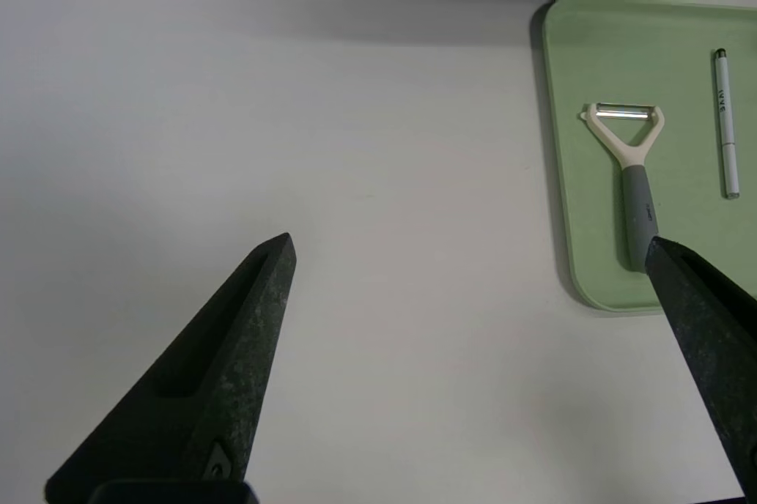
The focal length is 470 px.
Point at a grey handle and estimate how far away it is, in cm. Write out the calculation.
Position in the image: (637, 195)
Edge pixels: (635, 165), (645, 262)
Size in the image = √((645 - 635)² + (262 - 165)²) = 98 px
Actual size ≈ 7.7 cm
Depth = focal length · actual size / size in the image = 470 · 7.7 / 98 = 36.9 cm
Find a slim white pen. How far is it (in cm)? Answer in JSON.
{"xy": [725, 107], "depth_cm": 40.6}
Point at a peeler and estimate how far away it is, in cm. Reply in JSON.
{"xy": [630, 154], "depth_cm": 37.4}
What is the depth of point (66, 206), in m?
0.31
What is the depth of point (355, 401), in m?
0.32
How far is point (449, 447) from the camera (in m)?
0.32
